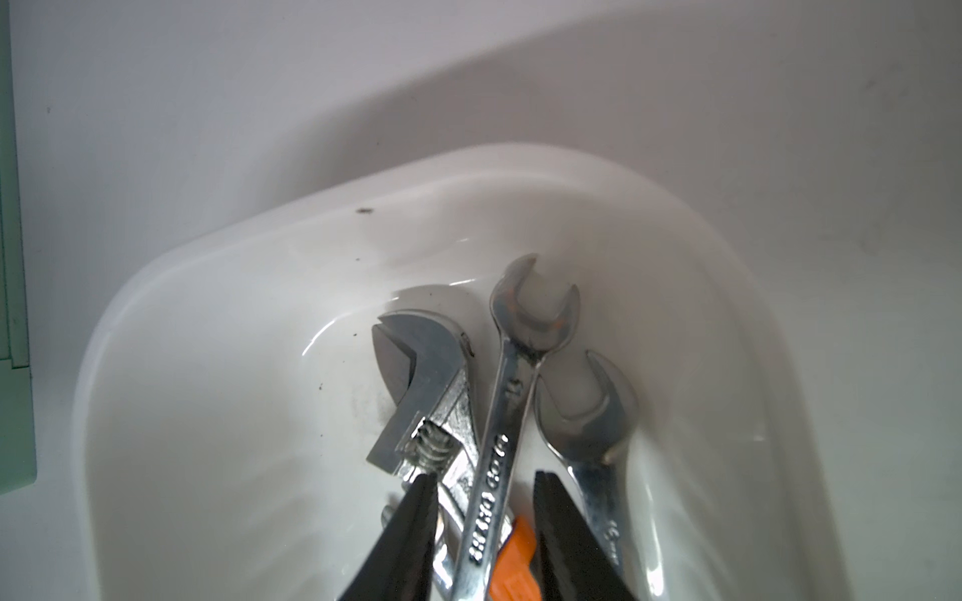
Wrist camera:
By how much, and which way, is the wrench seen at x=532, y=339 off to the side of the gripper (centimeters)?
right by 1.7

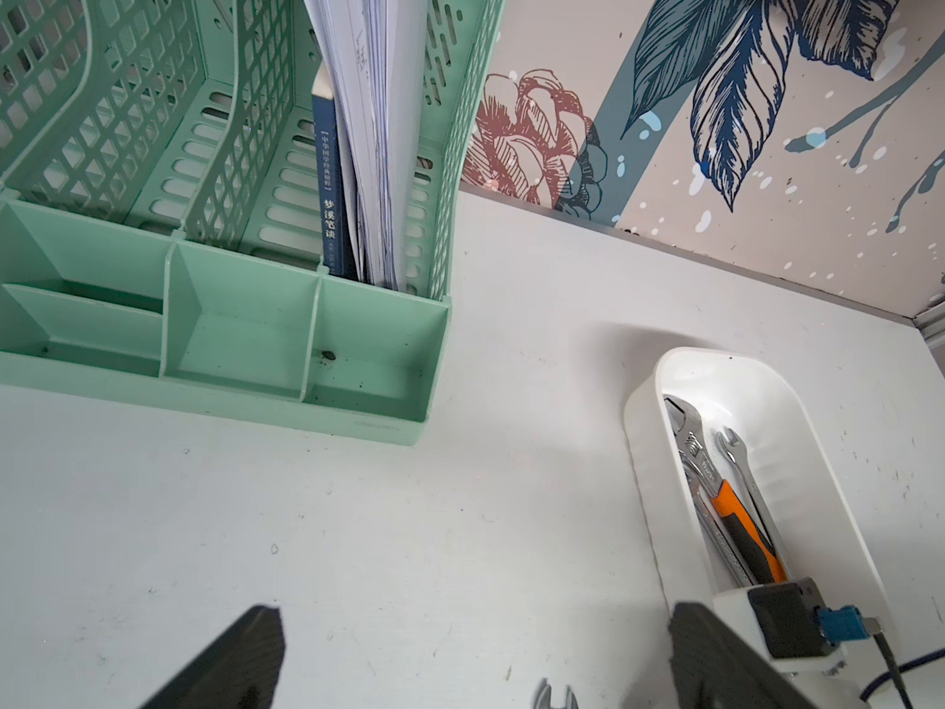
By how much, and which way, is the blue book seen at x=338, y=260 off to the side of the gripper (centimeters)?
left by 8.8

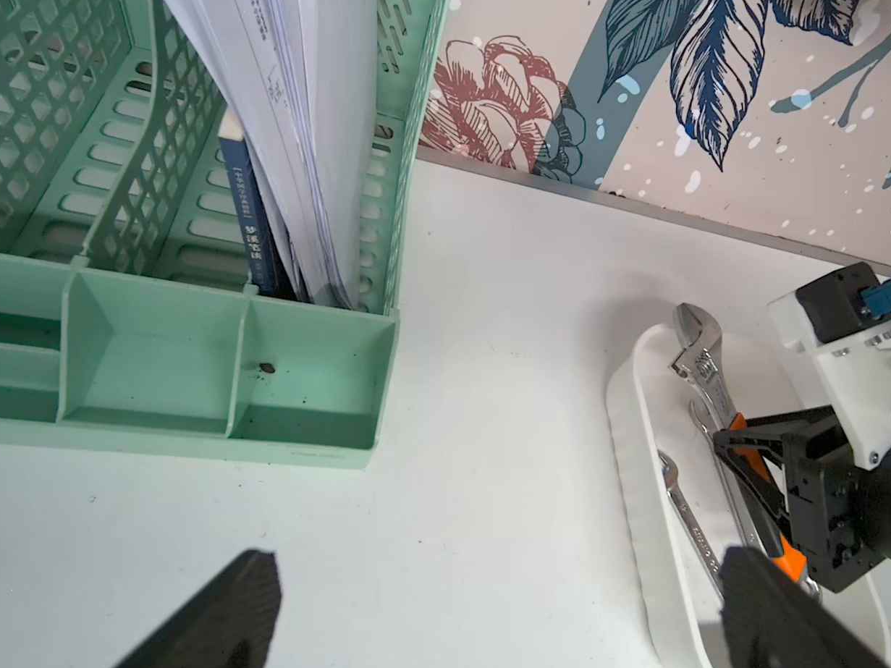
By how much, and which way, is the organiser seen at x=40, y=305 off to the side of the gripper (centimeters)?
left by 25.8

